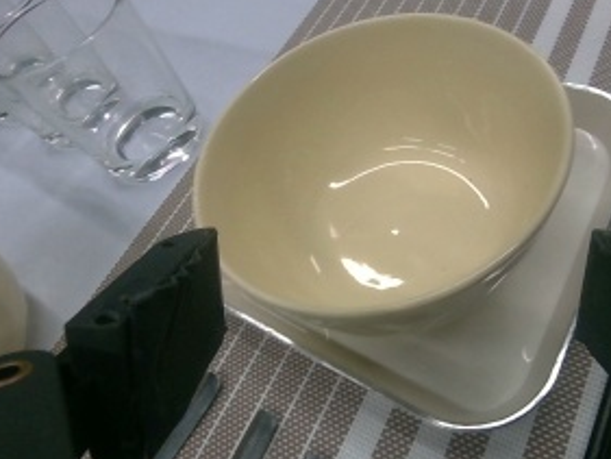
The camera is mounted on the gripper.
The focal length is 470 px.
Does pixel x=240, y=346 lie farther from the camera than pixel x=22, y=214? No.
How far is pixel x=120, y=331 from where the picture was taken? 6.6cm.
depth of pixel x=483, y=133 18.0cm.
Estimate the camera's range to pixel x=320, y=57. 18.6cm.
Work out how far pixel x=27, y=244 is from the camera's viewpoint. 29.1cm.
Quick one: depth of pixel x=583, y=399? 14.9cm.
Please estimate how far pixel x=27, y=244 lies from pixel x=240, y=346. 16.3cm.
